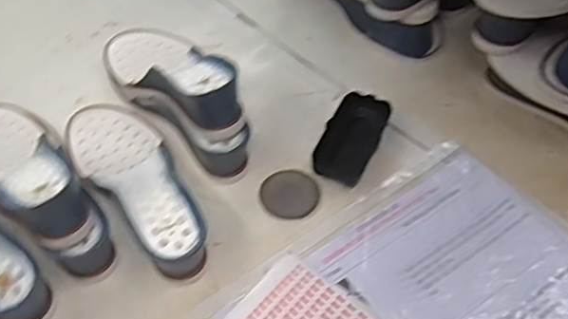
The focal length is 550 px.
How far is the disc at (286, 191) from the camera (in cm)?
53.7
